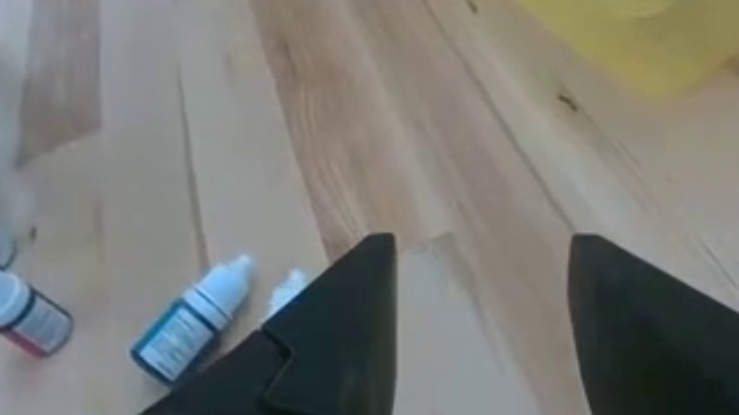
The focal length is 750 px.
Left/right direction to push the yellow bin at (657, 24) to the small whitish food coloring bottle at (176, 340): left.
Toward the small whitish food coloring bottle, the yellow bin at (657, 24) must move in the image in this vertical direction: down.
